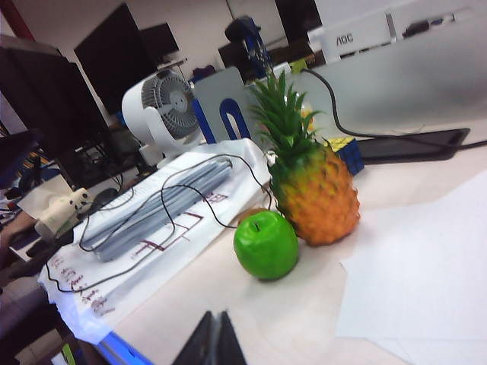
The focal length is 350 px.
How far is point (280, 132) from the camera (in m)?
0.407
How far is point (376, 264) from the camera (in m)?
0.379
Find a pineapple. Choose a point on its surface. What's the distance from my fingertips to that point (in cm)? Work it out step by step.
Where the fingertips would meet: pixel (215, 316), depth ≈ 9.6 cm
Pineapple: pixel (315, 194), depth ≈ 40.8 cm
Ahead = object depth - fingertip depth = 40.8 - 9.6 = 31.2 cm
Right of the fingertips ≈ 8.9 cm
Down from the fingertips ≈ -2.2 cm
Straight-line distance = √(ahead² + right² + down²) = √(31.2² + 8.9² + (-2.2)²) = 32.5 cm
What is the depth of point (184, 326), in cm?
41.6
